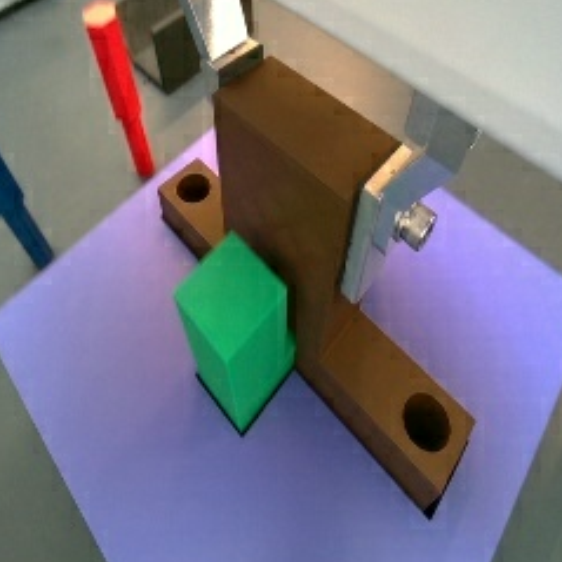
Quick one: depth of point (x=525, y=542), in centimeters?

19.4 cm

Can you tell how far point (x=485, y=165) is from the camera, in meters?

0.316 m

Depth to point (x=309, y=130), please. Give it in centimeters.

13.1 cm

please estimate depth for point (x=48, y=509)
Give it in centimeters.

19.7 cm

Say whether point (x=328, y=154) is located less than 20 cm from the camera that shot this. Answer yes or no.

Yes

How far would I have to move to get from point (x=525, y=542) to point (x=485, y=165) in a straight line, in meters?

0.219 m

